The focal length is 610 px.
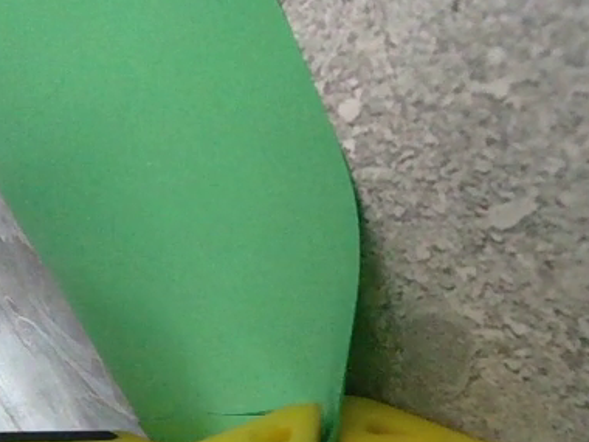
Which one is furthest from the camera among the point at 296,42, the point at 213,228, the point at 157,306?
the point at 157,306

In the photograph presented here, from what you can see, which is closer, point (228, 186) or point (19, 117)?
point (228, 186)

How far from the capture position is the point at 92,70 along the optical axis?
0.11 metres

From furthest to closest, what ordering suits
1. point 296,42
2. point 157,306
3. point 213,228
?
point 157,306 > point 213,228 > point 296,42

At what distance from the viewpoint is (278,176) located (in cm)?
8.5

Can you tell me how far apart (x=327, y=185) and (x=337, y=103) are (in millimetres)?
11

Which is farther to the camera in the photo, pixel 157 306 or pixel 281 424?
pixel 157 306

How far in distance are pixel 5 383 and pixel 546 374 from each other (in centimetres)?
28.3

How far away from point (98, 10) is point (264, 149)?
4.0cm

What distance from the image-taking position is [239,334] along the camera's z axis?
107 mm

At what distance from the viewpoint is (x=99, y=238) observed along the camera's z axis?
0.13 metres

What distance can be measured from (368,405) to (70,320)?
0.12m

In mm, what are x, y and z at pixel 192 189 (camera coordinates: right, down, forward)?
(-17, -5, 100)

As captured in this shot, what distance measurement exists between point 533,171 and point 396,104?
17 mm

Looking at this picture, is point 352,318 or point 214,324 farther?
point 214,324

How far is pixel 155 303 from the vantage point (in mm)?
124

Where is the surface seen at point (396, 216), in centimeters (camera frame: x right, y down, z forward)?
(1.2, -0.1, 7.4)

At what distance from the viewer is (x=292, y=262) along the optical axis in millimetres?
90

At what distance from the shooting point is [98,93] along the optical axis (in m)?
0.11

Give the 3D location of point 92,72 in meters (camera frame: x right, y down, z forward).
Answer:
(-0.036, -0.026, 0.108)

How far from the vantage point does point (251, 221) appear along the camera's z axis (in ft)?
0.30

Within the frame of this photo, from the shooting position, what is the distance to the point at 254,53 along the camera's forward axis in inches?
3.15
